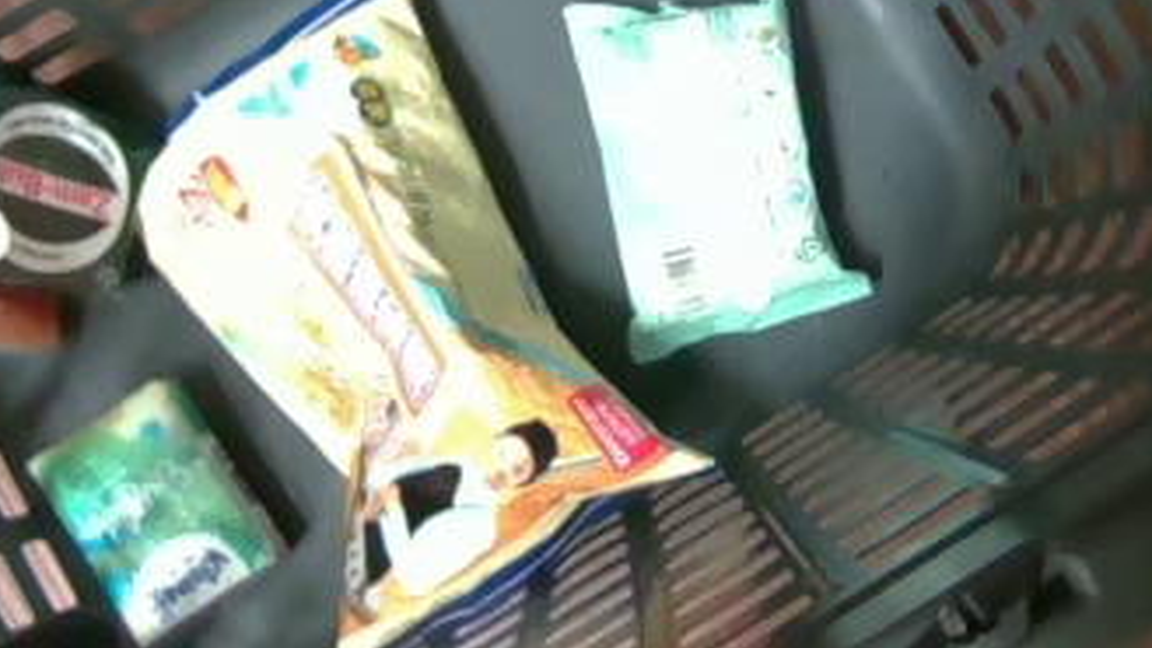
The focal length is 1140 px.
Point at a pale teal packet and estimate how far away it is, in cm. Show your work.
Position in the image: (733, 267)
Edges: (689, 7), (753, 330)
Apparent size = sqrt((753 - 689)**2 + (330 - 7)**2) = 329 px
Physical size ~ 11.3 cm
Distance from the camera = focal length * physical size / apparent size = 1140 * 11.3 / 329 = 39.2 cm
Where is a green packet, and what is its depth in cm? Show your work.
Position in the image: (162, 520)
Edges: (100, 423), (212, 596)
Apparent size = sqrt((212 - 100)**2 + (596 - 423)**2) = 206 px
Physical size ~ 6.9 cm
Distance from the camera = focal length * physical size / apparent size = 1140 * 6.9 / 206 = 38.2 cm
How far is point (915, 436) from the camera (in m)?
0.27
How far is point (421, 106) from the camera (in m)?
0.38
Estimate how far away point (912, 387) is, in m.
0.32
